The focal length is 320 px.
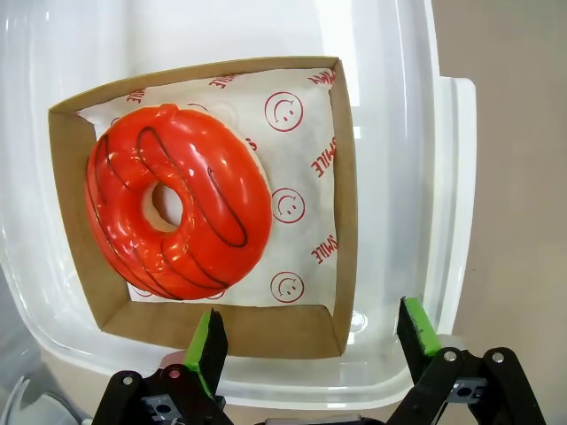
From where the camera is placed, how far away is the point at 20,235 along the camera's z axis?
0.186 m

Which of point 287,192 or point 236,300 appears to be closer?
point 287,192

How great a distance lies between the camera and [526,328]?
0.164 m

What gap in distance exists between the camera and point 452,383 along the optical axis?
0.077 metres

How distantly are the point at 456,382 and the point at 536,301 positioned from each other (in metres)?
0.132

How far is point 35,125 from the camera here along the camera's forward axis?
0.533ft

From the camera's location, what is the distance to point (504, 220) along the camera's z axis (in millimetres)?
146

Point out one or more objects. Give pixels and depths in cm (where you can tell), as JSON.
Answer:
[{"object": "white plastic tray", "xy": [447, 177], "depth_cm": 12.2}, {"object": "glossy red-iced ring donut", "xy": [178, 213]}, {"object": "brown cardboard tray", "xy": [345, 177], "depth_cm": 13.1}]

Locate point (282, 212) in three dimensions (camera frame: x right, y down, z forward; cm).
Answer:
(0.0, -0.2, 15.4)

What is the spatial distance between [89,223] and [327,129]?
0.436ft

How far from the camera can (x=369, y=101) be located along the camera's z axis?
133mm

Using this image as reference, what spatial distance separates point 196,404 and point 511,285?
18.2cm

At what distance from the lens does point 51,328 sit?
20.4 cm

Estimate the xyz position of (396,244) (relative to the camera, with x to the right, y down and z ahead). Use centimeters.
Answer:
(5.5, 1.4, 14.9)

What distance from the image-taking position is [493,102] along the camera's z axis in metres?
0.130

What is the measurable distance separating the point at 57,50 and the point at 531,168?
28.7cm
